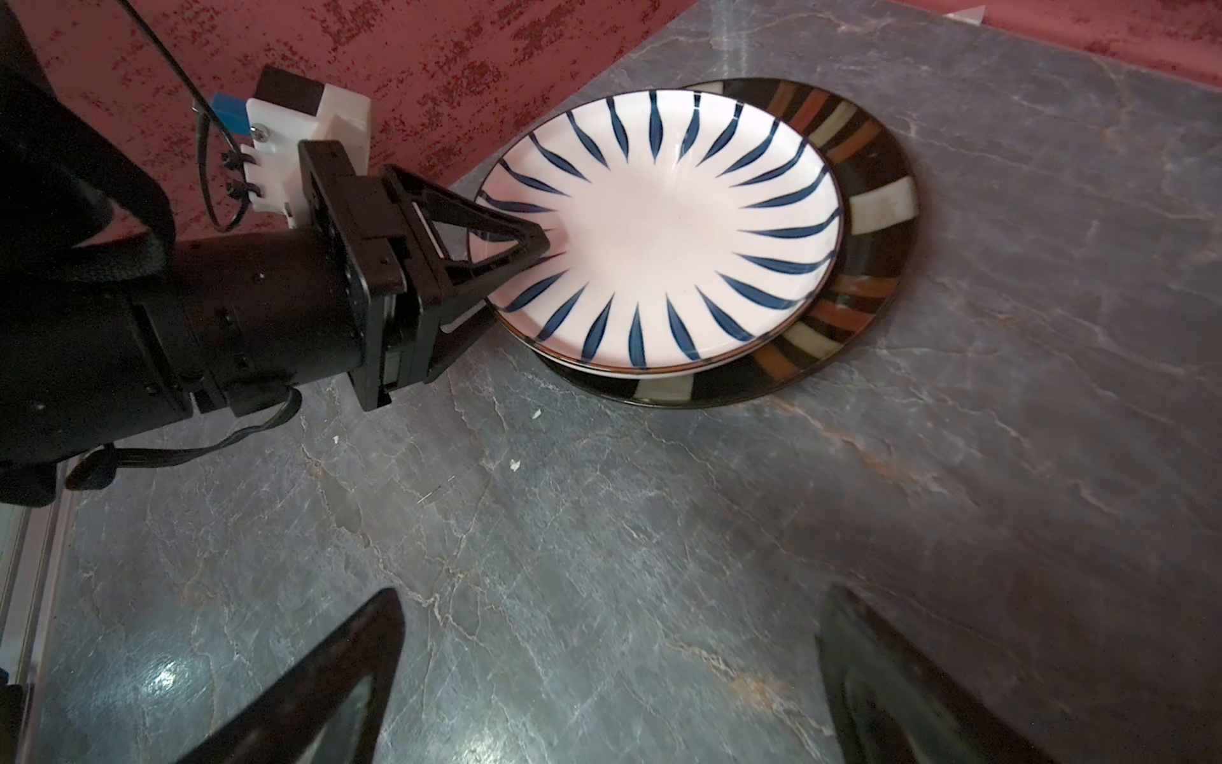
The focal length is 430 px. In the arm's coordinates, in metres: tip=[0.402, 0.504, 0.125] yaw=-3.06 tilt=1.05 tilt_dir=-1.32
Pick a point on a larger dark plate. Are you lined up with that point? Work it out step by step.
Larger dark plate: pixel (872, 198)
Where the gripper would land if it went straight down: (672, 635)
Offset right in the picture ≈ 0.125 m
Offset up in the picture ≈ 0.178 m
Picture right, in the arm's axes = (cos(yaw), sin(yaw)) = (cos(-3.06), sin(-3.06)) = (-0.997, -0.082)
Picture up, in the arm's axes = (-sin(yaw), cos(yaw)) = (0.082, -0.997)
Move = offset right * picture right + offset up * picture up = 0.125 * (-0.997, -0.082) + 0.178 * (0.082, -0.997) = (-0.110, -0.188) m
New position = tip + move = (0.402, 0.504) + (-0.110, -0.188) = (0.292, 0.316) m
Distance to move = sqrt((-0.110)^2 + (-0.188)^2) = 0.218 m
Lined up (within 0.02 m)? 0.218 >= 0.02, so no
